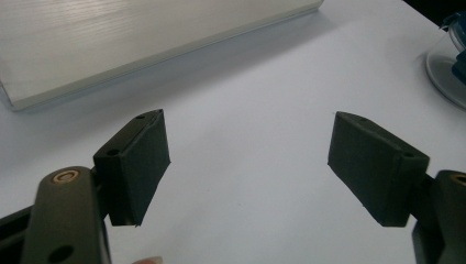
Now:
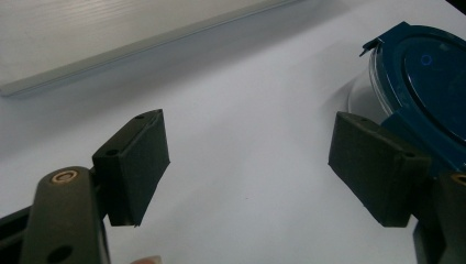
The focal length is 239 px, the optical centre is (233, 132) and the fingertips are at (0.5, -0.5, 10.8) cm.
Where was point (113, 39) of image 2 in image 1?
[117, 57]
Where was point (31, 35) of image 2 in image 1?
[41, 56]
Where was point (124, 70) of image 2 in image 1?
[127, 86]
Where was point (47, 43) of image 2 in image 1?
[56, 62]
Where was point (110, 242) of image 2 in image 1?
[111, 243]
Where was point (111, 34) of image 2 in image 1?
[115, 53]
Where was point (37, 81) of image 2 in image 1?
[46, 97]
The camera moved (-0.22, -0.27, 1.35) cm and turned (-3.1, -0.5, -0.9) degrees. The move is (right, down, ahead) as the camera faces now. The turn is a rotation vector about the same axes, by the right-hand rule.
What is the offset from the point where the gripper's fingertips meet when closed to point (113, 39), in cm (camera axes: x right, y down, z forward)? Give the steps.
Same point in image 1: (117, 57)
Lens distortion: small
Corrected for the turn = (117, 57) rotated by (3.1, 0.5, 0.9) degrees = (119, 41)
Parallax in x = 119 - 113 = 6 px, too small to triangulate
Estimated depth ≈ 19.8 cm
Right of the camera = (x - centre x) × depth / focal length = (113 - 233) × 19.8 / 239 = -9.9 cm
Down from the camera = (y - centre y) × depth / focal length = (39 - 132) × 19.8 / 239 = -7.7 cm
From the fingertips = (right, down, depth) - fingertips = (-9.9, -7.7, 19.8) - (0.5, -0.5, 10.8) = (-10.4, -7.2, 9.0) cm
Between the fingers? no
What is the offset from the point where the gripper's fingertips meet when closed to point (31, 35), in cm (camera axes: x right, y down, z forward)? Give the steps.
Same point in image 1: (41, 56)
Lens distortion: small
Corrected for the turn = (41, 56) rotated by (3.1, 0.5, 0.9) degrees = (42, 39)
Parallax in x = 42 - 31 = 11 px
Pixels from centre = 42 - 233 = -191 px
Depth = (focal length × move right - pixels from centre × move ahead) / parallax = (239 × (-0.22) - (-191) × 1.35) / 11 = (-52.58 - (-257.85)) / 11 = 205.27 / 11 = 18.7 cm
Right of the camera ≈ -16.0 cm
Down from the camera ≈ -7.6 cm
From the fingertips = (right, down, depth) - fingertips = (-16.0, -7.6, 18.7) - (0.5, -0.5, 10.8) = (-16.5, -7.1, 7.9) cm
Between the fingers? no
